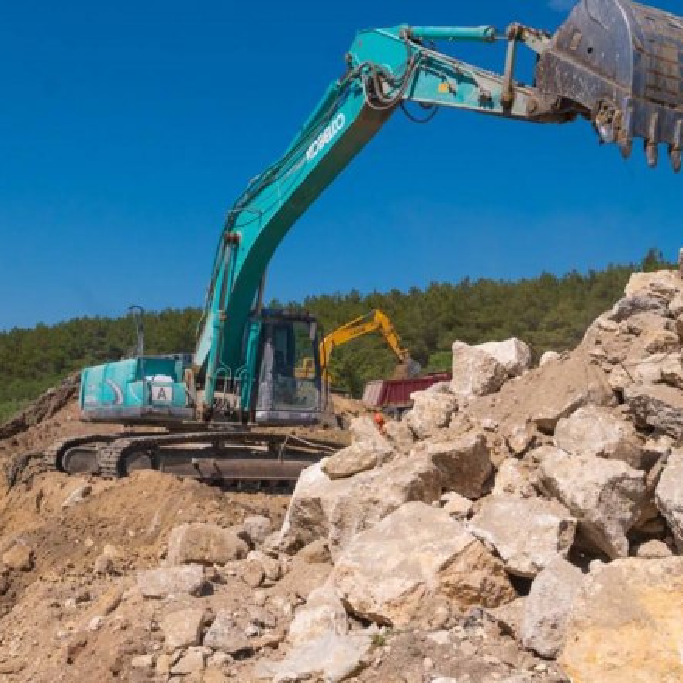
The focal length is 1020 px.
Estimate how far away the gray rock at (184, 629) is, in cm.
514.8
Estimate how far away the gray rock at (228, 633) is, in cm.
504.7
